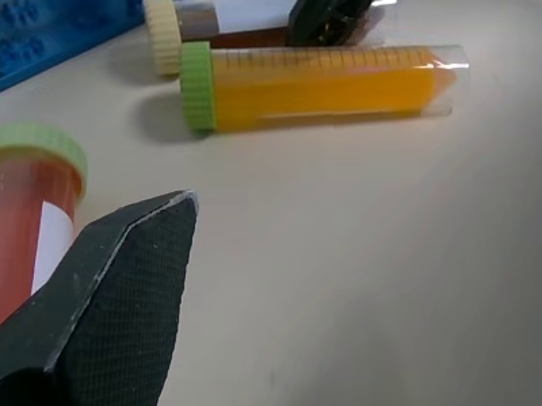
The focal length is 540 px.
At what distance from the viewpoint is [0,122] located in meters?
0.23

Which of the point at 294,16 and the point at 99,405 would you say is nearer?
the point at 99,405

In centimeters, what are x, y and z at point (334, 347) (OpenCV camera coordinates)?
(1.8, 4.0, 15.1)

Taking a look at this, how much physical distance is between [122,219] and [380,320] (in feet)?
0.32

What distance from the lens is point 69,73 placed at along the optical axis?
250 mm

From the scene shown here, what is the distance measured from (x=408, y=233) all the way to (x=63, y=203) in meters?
0.11

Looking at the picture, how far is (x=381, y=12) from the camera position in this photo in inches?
10.20

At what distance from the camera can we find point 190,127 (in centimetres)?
20.7

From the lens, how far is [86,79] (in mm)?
246

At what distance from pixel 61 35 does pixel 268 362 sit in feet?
0.63

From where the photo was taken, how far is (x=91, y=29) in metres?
0.27

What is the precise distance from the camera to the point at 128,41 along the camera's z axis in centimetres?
26.8

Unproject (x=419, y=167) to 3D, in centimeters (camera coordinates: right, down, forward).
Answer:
(5.6, -1.4, 19.9)

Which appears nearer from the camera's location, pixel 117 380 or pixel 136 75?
pixel 117 380

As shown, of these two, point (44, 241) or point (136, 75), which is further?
point (136, 75)

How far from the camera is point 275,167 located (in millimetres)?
202

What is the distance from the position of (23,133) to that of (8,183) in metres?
0.02

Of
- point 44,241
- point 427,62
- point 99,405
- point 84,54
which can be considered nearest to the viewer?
point 99,405

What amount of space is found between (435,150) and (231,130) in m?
0.08

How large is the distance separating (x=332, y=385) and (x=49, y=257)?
0.09 meters

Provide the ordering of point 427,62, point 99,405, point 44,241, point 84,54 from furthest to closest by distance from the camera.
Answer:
1. point 84,54
2. point 427,62
3. point 44,241
4. point 99,405

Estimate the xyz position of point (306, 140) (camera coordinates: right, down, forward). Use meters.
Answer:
(0.014, -0.025, 0.212)

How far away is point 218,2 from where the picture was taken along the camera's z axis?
9.24 inches
